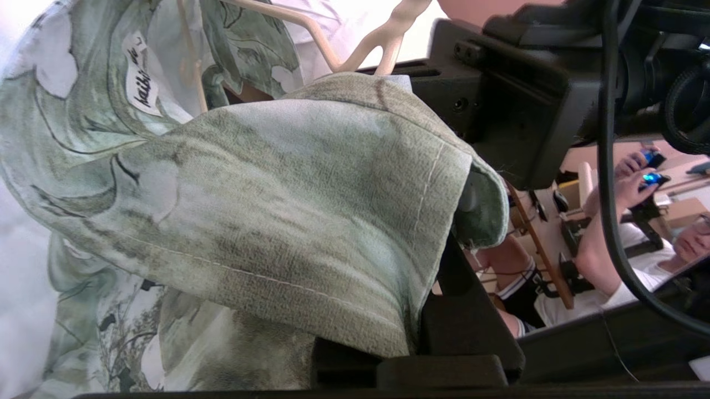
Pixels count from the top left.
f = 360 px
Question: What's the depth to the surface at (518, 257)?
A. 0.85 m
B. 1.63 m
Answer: B

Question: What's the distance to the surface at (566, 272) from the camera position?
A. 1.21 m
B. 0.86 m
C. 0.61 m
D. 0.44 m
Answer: A

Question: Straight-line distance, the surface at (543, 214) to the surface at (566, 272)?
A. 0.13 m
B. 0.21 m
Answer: B

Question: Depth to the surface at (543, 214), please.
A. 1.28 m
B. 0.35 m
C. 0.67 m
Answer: A

